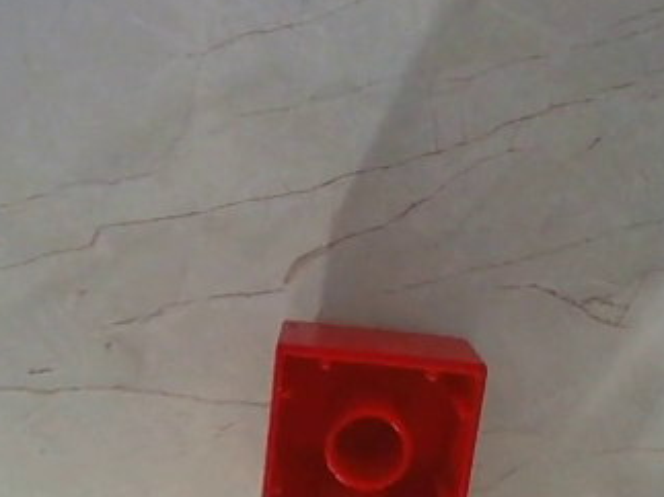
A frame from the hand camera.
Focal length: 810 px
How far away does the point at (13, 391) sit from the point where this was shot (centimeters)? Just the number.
14.5
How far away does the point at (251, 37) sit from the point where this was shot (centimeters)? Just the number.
13.8
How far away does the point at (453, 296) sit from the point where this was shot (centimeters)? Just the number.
14.3
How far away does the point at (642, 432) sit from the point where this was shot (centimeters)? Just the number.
14.6
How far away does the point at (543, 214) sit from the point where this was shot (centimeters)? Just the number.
14.2
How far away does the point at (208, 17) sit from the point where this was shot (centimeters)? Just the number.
13.8
